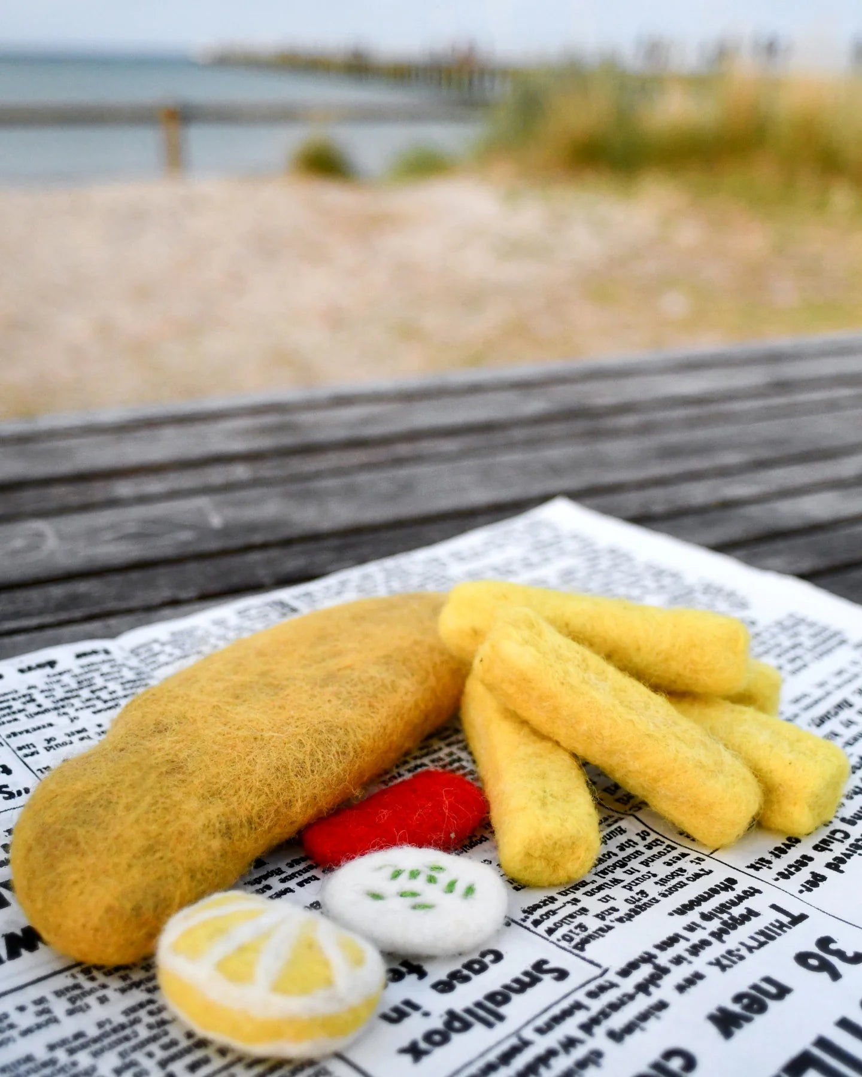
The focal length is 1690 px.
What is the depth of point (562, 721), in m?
0.411
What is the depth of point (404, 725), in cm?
44.4
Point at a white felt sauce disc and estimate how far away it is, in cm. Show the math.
Location: (418, 899)
Endpoints: (323, 893), (504, 908)
Span in the image = √((504 - 323)² + (908 - 893)²) = 182 px
Physical span ≈ 4.1 cm
Depth = focal length × physical span / span in the image = 1690 × 4.1 / 182 = 38.1 cm
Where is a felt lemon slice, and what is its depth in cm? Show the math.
Location: (269, 976)
Endpoints: (158, 950), (376, 1001)
Span in the image = √((376 - 158)² + (1001 - 950)²) = 224 px
Physical span ≈ 4.5 cm
Depth = focal length × physical span / span in the image = 1690 × 4.5 / 224 = 34.0 cm
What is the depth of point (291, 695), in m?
0.437
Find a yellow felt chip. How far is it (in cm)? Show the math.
Location: (612, 635)
Endpoints: (446, 602), (748, 660)
Span in the image = √((748 - 446)² + (660 - 602)²) = 308 px
Physical span ≈ 8.0 cm
Depth = focal length × physical span / span in the image = 1690 × 8.0 / 308 = 43.9 cm
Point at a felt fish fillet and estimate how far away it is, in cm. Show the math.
Location: (225, 769)
Endpoints: (25, 911), (439, 611)
Span in the image = √((439 - 25)² + (911 - 611)²) = 511 px
Physical span ≈ 12.4 cm
Depth = focal length × physical span / span in the image = 1690 × 12.4 / 511 = 41.0 cm
